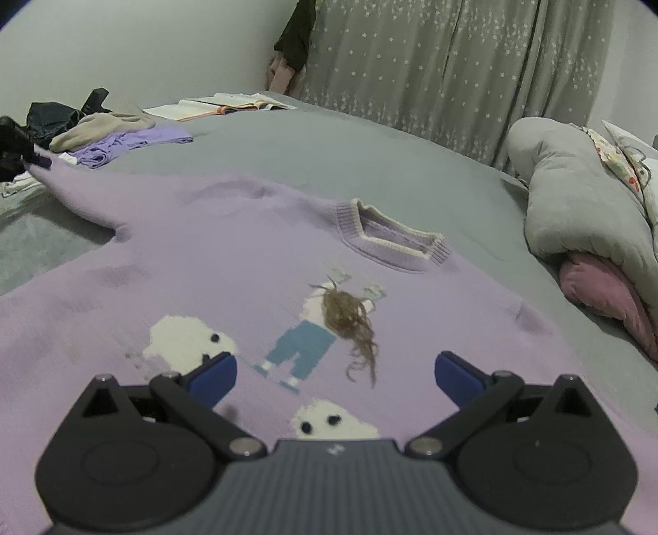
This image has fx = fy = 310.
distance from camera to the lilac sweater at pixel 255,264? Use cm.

~27.3cm.

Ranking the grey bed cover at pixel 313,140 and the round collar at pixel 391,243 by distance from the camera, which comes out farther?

The grey bed cover.

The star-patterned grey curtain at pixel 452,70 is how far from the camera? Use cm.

~168.2cm.

